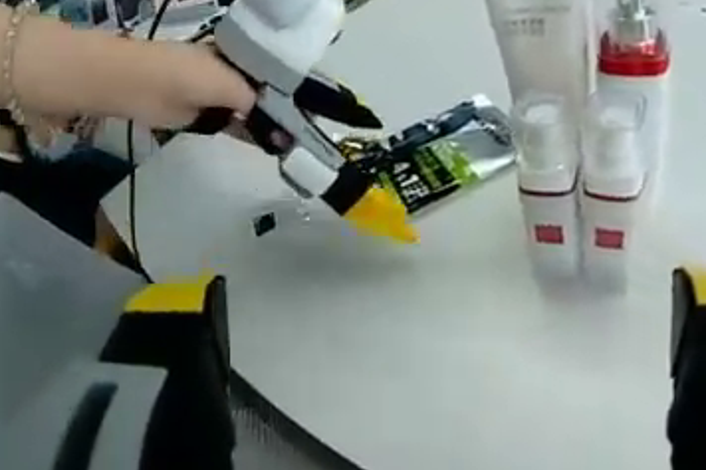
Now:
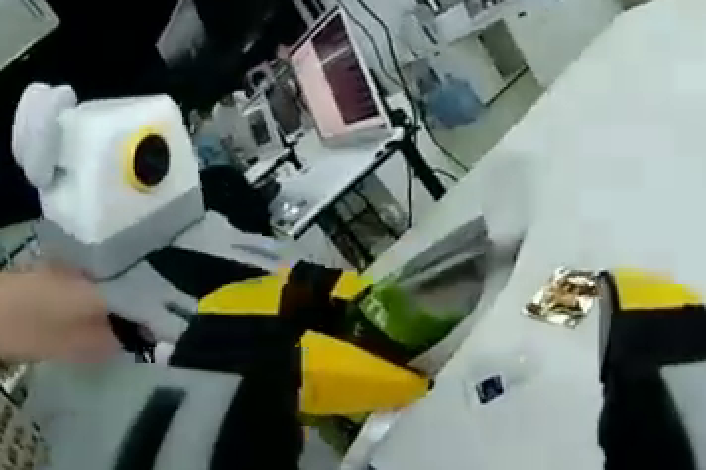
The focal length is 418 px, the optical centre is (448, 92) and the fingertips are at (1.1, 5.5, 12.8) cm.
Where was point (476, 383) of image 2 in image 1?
[254, 219]
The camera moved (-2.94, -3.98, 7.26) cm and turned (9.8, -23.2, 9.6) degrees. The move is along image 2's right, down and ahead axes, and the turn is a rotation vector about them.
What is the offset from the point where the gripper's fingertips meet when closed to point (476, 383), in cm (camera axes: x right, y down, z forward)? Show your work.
Match in image 1: (254, 219)
Lens distortion: too large to triangulate
Depth: about 28.5 cm
Right of the camera: about 2.4 cm
Down from the camera: about 24.3 cm
Offset = (right, down, depth) - fingertips = (2.4, 24.3, 28.5) - (1.1, 5.5, 12.8) = (1.3, 18.8, 15.7) cm
Between the fingers? no
